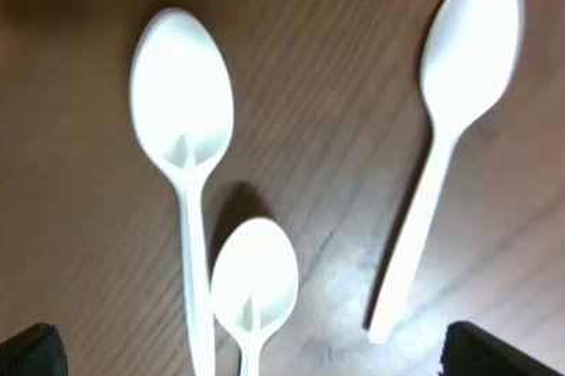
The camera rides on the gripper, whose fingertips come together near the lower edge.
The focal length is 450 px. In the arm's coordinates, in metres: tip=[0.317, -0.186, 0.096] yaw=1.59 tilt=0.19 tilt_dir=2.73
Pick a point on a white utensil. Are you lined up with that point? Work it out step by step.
White utensil: pixel (256, 265)
Spot straight below the gripper: (227, 214)
Offset right in the picture: about 0.012 m
Offset up in the picture: about -0.021 m
Picture right, in the arm's axes = (cos(yaw), sin(yaw)) = (cos(1.59), sin(1.59)) = (-0.019, 1.000)
Picture up, in the arm's axes = (-sin(yaw), cos(yaw)) = (-1.000, -0.019)
Move = offset right * picture right + offset up * picture up = 0.012 * (-0.019, 1.000) + (-0.021) * (-1.000, -0.019) = (0.021, 0.012) m
New position = tip + move = (0.317, -0.186) + (0.021, 0.012) = (0.338, -0.174) m
Distance to move = sqrt(0.021^2 + 0.012^2) = 0.024 m
Lined up (within 0.02 m)? 0.024 >= 0.02, so no
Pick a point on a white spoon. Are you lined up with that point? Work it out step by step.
White spoon: pixel (473, 45)
Spot straight below the gripper: (227, 214)
Offset right in the picture: about 0.095 m
Offset up in the picture: about 0.069 m
Picture right, in the arm's axes = (cos(yaw), sin(yaw)) = (cos(1.59), sin(1.59)) = (-0.019, 1.000)
Picture up, in the arm's axes = (-sin(yaw), cos(yaw)) = (-1.000, -0.019)
Move = offset right * picture right + offset up * picture up = 0.095 * (-0.019, 1.000) + 0.069 * (-1.000, -0.019) = (-0.071, 0.094) m
New position = tip + move = (0.317, -0.186) + (-0.071, 0.094) = (0.246, -0.092) m
Distance to move = sqrt((-0.071)^2 + 0.094^2) = 0.118 m
Lined up (within 0.02 m)? 0.118 >= 0.02, so no
